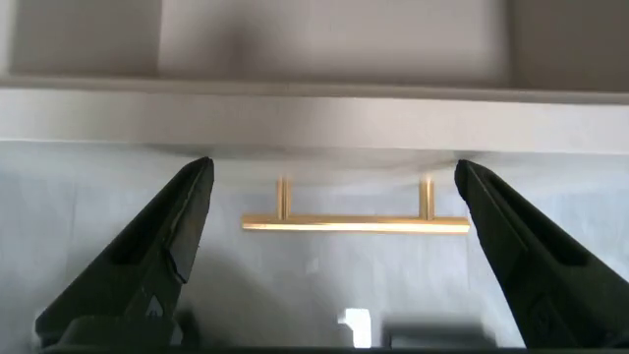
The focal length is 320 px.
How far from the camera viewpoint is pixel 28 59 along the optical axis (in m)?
0.156

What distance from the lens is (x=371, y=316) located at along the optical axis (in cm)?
30.7

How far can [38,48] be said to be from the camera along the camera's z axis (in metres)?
0.161

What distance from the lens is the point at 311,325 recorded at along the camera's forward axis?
29.0cm

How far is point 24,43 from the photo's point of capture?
0.155 meters

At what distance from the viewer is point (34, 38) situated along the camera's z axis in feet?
0.523

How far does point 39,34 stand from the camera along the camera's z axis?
162 mm

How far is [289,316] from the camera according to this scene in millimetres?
293
